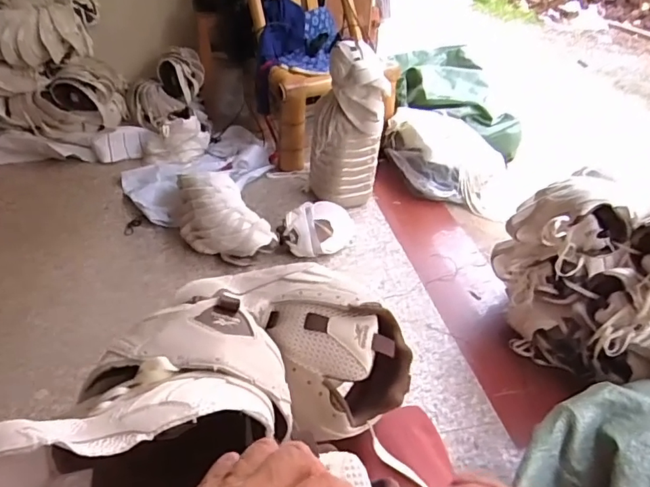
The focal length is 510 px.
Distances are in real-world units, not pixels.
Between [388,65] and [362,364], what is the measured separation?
62.56 inches

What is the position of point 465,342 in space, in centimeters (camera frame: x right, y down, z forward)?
(32.7, 23.1, 117.9)

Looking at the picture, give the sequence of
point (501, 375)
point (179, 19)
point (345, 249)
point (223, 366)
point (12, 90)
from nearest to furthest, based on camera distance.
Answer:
point (223, 366), point (501, 375), point (345, 249), point (12, 90), point (179, 19)

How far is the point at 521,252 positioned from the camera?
43.47 inches

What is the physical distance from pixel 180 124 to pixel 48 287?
2.216ft

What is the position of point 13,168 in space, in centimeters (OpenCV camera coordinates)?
(-103.1, -24.8, 168.0)

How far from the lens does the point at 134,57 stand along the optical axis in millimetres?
2011

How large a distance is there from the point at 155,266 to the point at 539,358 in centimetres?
96.1

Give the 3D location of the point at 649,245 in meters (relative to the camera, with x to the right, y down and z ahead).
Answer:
(0.597, 0.003, 0.932)

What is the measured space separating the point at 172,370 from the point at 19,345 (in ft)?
3.268

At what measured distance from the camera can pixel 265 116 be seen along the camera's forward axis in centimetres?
180.9

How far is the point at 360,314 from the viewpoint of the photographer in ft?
1.432

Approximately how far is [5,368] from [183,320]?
0.942 metres

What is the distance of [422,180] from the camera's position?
161.4 centimetres

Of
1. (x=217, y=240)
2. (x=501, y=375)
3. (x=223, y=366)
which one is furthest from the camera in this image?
(x=217, y=240)

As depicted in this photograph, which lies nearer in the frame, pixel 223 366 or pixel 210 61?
pixel 223 366

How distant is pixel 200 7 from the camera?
75.68 inches

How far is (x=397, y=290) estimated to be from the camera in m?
1.296

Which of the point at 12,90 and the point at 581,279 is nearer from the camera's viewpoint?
the point at 581,279

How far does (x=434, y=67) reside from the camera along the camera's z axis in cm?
205.8

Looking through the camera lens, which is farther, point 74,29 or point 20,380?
point 74,29

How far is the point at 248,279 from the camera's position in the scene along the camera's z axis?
487 millimetres

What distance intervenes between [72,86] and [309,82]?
84.3 cm
